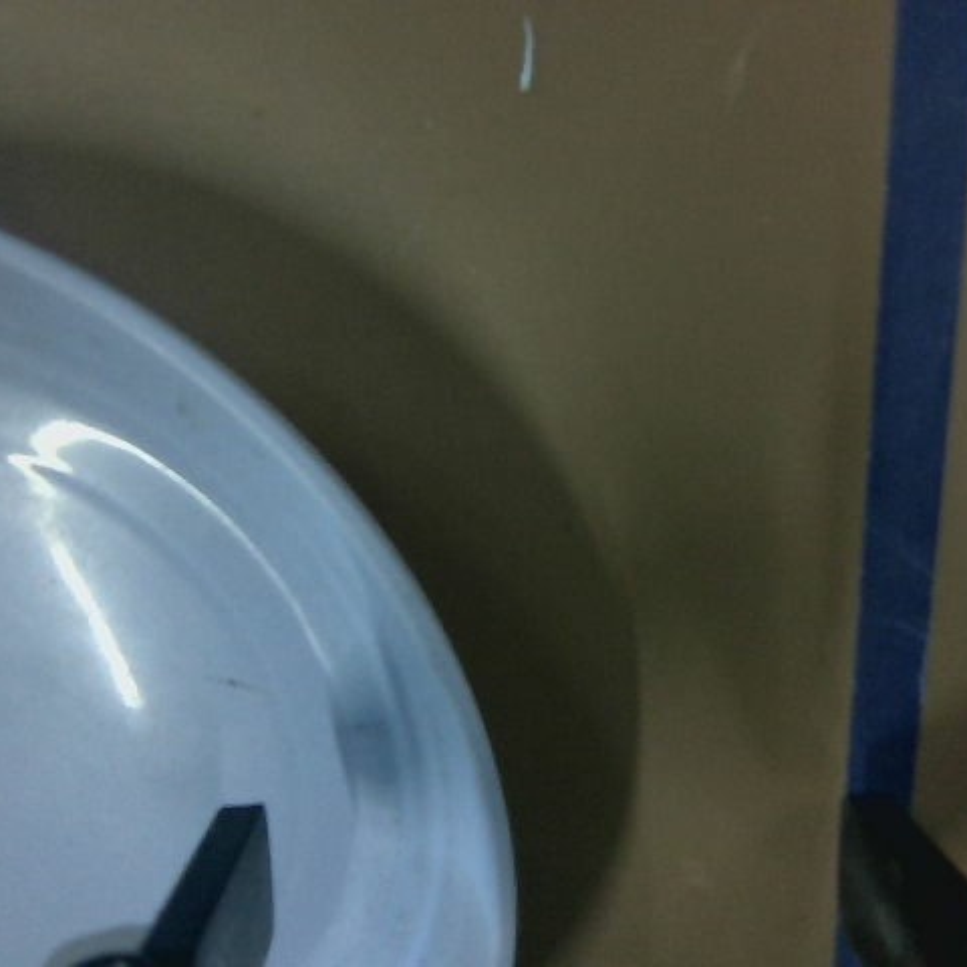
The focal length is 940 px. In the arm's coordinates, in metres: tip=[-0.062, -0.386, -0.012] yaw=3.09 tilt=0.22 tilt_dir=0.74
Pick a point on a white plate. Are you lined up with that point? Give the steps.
White plate: at (119, 613)
Where the gripper would land: (548, 820)
Gap right in the picture: about -0.067 m
Gap up in the picture: about 0.040 m
Picture right, in the arm's axes = (cos(yaw), sin(yaw)) = (cos(3.09), sin(3.09)) = (-0.999, 0.052)
Picture up, in the arm's axes = (-sin(yaw), cos(yaw)) = (-0.052, -0.999)
Move = gap right * picture right + gap up * picture up = -0.067 * (-0.999, 0.052) + 0.040 * (-0.052, -0.999) = (0.065, -0.043) m
Goal = tip + move = (-0.062, -0.386) + (0.065, -0.043) = (0.003, -0.429) m
Distance to move = sqrt(0.065^2 + (-0.043)^2) = 0.078 m
Lined up (within 0.02 m)? 0.078 >= 0.02, so no
